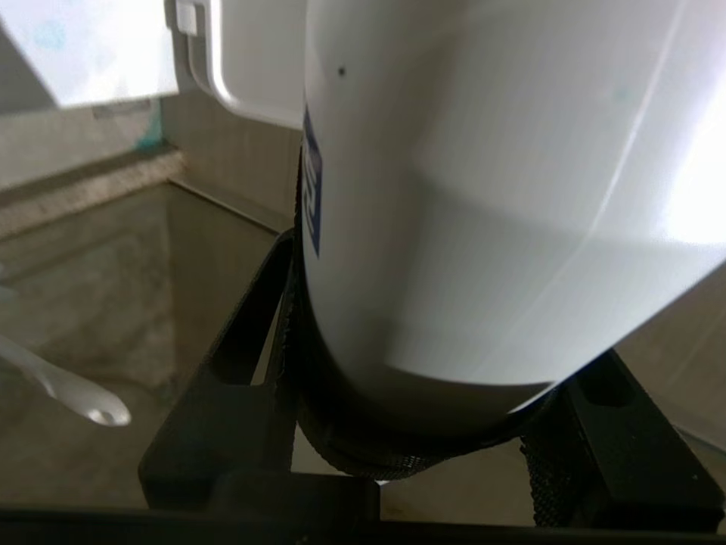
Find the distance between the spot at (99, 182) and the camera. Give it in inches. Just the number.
28.9
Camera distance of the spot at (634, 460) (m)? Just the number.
0.071
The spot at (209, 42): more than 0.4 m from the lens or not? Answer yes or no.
No
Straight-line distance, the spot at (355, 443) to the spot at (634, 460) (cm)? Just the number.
5.1
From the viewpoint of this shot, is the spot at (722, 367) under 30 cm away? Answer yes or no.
No
